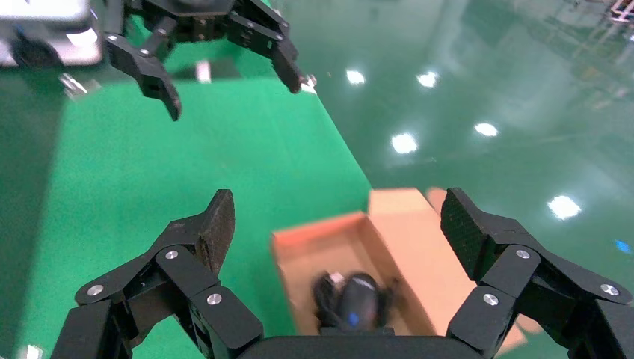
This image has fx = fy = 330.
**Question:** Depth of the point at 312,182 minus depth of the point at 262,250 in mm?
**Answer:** Subtracting the depth of the point at 262,250 from that of the point at 312,182 gives 126 mm.

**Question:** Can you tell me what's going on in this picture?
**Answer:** Black gripper fingers frame an open cardboard box holding a dark object with a cable, on a bright green surface, with another black gripper at the top left.

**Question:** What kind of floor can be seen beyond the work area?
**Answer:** It is a shiny green floor that reflects bright overhead lights.

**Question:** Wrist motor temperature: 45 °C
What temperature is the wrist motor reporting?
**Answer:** 45 °C

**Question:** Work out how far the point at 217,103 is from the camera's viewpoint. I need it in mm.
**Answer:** The estimated depth of the point at 217,103 from the camera is 789 mm.

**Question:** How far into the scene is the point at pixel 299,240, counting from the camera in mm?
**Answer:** The estimated depth of the point at pixel 299,240 from the camera is 558 mm.

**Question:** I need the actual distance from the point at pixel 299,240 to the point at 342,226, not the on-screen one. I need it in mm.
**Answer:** The point at 342,226 lies at a distance from the point at pixel 299,240 of about 80 mm.

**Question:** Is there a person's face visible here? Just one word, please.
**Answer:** No

